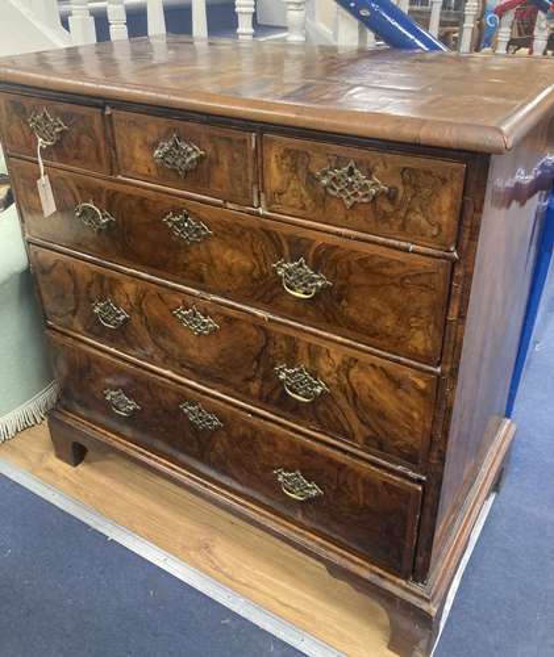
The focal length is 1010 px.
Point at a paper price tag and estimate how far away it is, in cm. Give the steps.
Position in the image: (46, 196)
Edges: (42, 176), (49, 216)
Apparent size = sqrt((49 - 42)^2 + (216 - 176)^2) = 41 px
True size ≈ 6.8 cm
Distance from the camera = focal length * true size / apparent size = 1010 * 6.8 / 41 = 167.5 cm
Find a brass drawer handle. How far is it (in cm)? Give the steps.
Position in the image: (353, 184)
Edges: (316, 175), (395, 195)
Apparent size = sqrt((395 - 316)^2 + (195 - 175)^2) = 81 px
True size ≈ 11.2 cm
Distance from the camera = focal length * true size / apparent size = 1010 * 11.2 / 81 = 139.7 cm
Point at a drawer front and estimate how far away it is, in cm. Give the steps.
Position in the image: (254, 262)
Edges: (17, 195), (444, 317)
Apparent size = sqrt((444 - 17)^2 + (317 - 195)^2) = 444 px
True size ≈ 66.9 cm
Distance from the camera = focal length * true size / apparent size = 1010 * 66.9 / 444 = 152.2 cm
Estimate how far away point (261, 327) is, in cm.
159.0
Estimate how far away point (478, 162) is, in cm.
130.7
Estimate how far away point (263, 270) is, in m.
1.54
